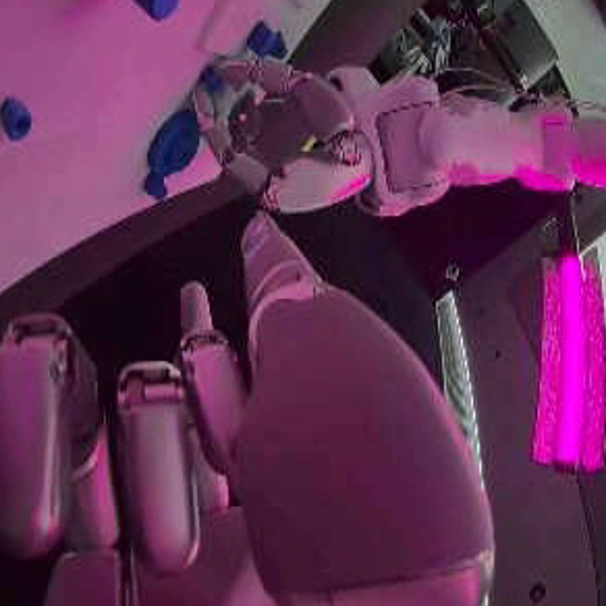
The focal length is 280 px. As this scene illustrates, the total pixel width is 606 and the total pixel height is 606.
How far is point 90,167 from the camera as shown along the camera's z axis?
6.32 inches

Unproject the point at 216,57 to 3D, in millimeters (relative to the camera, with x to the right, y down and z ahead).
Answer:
(-68, -170, 199)

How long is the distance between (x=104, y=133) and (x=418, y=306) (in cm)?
287.4

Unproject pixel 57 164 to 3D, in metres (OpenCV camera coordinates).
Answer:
(-0.155, -0.077, 0.129)

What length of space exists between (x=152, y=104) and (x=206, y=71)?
55 mm

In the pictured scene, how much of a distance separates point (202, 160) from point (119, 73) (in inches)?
7.86

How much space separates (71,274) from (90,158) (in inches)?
5.33

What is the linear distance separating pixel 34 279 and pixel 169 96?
0.572ft

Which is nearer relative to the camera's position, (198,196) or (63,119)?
(63,119)

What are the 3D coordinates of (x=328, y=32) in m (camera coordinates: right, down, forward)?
(0.043, -0.302, 0.328)

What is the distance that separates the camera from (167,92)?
18.3 centimetres

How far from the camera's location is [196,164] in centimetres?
32.1

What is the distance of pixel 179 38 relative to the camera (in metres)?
0.151

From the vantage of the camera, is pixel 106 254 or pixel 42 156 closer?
pixel 42 156

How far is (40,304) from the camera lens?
20.1 centimetres

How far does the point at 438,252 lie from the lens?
295.0 cm

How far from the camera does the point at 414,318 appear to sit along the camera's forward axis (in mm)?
2528

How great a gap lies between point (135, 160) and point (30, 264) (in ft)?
0.375

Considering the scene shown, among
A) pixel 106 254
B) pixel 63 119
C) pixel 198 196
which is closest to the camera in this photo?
pixel 63 119

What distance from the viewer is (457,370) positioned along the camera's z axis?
2403mm

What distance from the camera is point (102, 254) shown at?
270mm

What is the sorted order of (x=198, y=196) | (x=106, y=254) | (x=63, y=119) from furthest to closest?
(x=198, y=196), (x=106, y=254), (x=63, y=119)
